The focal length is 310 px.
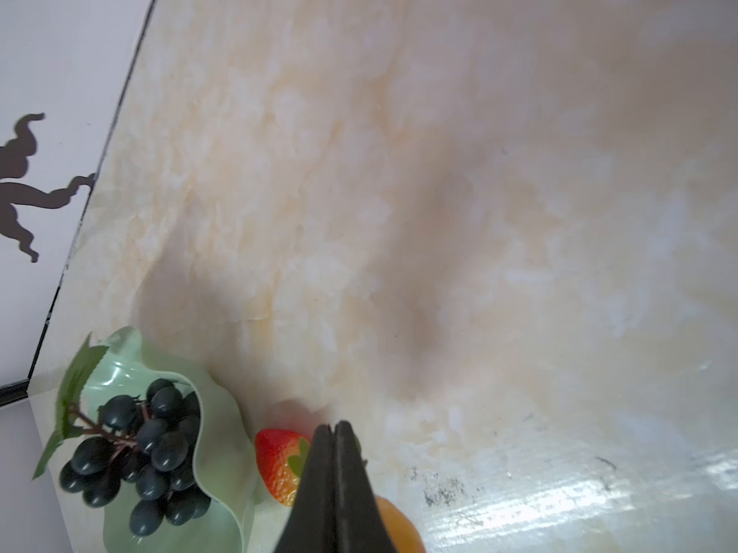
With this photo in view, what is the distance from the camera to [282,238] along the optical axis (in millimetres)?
208

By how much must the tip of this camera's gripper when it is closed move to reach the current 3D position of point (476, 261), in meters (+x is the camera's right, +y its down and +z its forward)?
(0.062, -0.053, 0.058)

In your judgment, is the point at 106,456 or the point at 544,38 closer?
the point at 544,38

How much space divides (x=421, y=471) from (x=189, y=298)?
229 mm

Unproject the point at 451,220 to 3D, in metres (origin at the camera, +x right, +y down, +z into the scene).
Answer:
(0.039, -0.026, 0.156)

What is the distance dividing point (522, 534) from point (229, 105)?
298mm

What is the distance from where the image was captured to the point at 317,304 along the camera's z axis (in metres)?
0.202

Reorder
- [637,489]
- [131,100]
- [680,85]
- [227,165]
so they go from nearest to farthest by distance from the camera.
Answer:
[680,85]
[637,489]
[227,165]
[131,100]

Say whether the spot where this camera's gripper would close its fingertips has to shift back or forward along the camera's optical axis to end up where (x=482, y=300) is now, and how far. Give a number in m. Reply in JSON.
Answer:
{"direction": "forward", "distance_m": 0.060}

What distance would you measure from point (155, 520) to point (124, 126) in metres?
0.329

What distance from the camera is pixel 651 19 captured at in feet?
0.382

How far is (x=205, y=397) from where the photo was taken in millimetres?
188

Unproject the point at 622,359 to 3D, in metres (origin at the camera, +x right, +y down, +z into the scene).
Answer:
(0.097, 0.030, 0.135)

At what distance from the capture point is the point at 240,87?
0.208 metres

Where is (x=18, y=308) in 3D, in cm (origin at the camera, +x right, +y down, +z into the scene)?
(-61.8, 5.5, 48.0)

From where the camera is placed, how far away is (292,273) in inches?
8.20

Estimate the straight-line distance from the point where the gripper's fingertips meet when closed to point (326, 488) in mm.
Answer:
26

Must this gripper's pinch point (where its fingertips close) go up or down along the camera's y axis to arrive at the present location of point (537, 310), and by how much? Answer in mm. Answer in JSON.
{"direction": "up", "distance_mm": 33}

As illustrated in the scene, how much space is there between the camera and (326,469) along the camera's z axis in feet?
0.245

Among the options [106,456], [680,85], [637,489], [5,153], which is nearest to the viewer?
[680,85]

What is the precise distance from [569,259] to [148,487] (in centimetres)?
23.6

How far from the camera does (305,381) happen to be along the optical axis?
8.48 inches

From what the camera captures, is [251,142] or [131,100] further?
[131,100]

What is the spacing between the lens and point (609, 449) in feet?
0.464

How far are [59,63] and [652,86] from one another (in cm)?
45.9

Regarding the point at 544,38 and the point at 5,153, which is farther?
the point at 5,153

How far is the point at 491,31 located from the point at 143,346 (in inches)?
10.31
